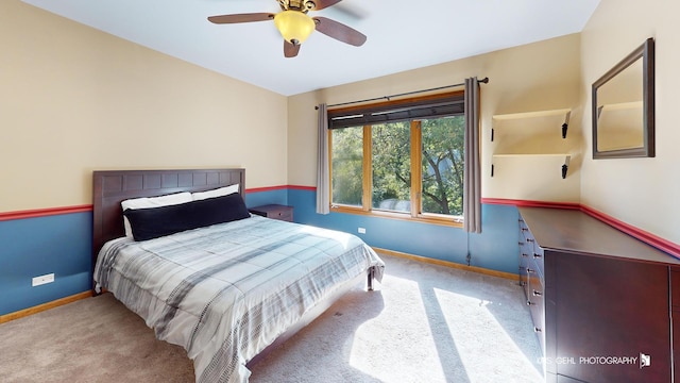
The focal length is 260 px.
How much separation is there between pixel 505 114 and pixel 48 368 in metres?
4.32

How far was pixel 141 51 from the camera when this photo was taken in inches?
111

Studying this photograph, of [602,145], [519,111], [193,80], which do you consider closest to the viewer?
[602,145]

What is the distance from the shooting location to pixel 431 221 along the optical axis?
11.2 feet

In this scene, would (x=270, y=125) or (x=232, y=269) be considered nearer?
(x=232, y=269)

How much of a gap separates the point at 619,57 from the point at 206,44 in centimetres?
358

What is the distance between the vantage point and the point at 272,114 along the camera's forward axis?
176 inches

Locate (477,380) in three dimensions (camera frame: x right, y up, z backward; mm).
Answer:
(838, -1149, -1562)

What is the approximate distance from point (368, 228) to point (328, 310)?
180cm

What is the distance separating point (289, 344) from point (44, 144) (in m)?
2.74

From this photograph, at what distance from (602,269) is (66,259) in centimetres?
404

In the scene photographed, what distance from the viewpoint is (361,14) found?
2250mm

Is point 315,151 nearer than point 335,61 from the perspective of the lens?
No

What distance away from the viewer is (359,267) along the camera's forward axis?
2406 mm

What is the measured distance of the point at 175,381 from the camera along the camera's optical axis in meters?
1.54

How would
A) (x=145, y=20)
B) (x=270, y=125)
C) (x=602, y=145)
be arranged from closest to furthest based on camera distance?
(x=602, y=145), (x=145, y=20), (x=270, y=125)

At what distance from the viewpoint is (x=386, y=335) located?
199cm

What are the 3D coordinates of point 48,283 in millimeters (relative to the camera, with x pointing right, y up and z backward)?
(-2650, -835, -2330)

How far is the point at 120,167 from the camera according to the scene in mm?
2734

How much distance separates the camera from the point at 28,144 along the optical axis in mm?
2184

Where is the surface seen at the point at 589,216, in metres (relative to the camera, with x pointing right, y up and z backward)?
(2.14, -0.21, -2.20)

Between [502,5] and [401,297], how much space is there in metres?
2.73

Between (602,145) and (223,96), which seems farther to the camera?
(223,96)
